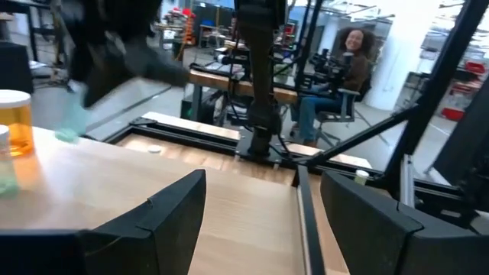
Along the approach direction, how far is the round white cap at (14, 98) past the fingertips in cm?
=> 16.4 cm
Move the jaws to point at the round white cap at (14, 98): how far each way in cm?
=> Left: 26.0 cm / up: 0.7 cm
